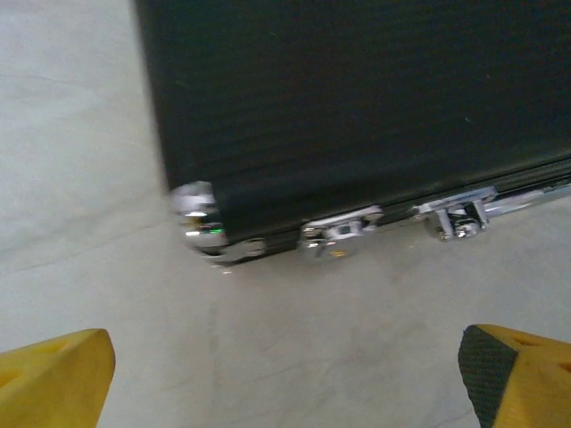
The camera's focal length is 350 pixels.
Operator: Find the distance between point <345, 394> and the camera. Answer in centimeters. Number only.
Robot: 14.4
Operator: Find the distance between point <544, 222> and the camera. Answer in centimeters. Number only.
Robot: 16.8
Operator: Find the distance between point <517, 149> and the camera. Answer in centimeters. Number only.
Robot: 11.0
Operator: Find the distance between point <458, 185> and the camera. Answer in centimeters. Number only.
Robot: 11.7
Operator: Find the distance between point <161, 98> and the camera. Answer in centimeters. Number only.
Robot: 10.9
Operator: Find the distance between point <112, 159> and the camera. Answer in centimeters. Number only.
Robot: 17.6
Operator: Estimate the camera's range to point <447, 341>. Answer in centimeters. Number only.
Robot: 15.1
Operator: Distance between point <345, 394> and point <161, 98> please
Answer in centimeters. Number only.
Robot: 13.3
